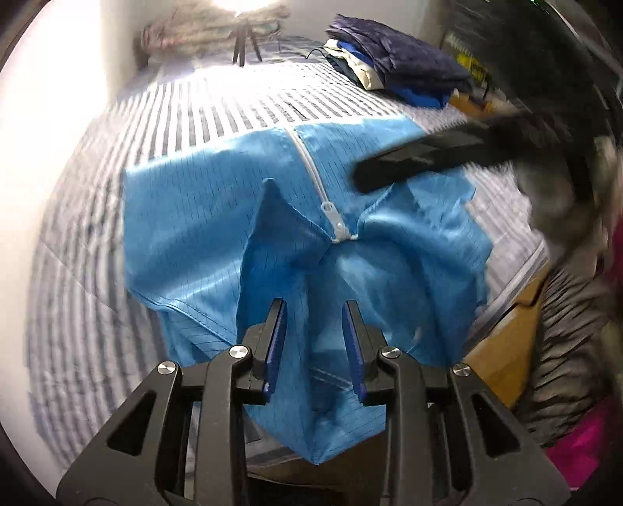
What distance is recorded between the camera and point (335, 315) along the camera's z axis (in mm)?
155

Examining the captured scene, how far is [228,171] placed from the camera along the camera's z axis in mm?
185

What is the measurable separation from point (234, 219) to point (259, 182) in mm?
37

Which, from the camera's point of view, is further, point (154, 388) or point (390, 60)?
point (390, 60)

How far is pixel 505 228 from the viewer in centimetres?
27.6

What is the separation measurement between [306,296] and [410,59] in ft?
1.671

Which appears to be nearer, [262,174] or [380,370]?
[380,370]

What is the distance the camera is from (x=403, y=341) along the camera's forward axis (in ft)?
0.493

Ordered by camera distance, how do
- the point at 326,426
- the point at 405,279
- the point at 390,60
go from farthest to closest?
the point at 390,60 → the point at 405,279 → the point at 326,426

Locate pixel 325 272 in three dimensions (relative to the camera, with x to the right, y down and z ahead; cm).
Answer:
(1.0, 1.4, 16.7)

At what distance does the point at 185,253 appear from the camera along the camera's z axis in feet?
0.543

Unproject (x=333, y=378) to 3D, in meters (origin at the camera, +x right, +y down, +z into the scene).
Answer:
(0.014, 0.080, 0.137)

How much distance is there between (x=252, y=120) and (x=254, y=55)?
0.570 meters

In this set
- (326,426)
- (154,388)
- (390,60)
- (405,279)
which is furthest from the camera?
(390,60)

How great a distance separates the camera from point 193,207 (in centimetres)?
17.4

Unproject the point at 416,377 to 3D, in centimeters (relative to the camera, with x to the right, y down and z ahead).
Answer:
(3.5, 4.1, 6.6)

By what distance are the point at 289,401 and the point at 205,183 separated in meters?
0.172

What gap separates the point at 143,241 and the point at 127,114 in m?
0.467

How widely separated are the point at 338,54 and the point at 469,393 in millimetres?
702

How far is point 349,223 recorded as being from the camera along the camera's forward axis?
18.5 cm

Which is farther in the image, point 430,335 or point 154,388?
point 430,335

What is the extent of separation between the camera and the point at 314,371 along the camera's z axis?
13.9cm

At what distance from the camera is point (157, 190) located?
0.570ft
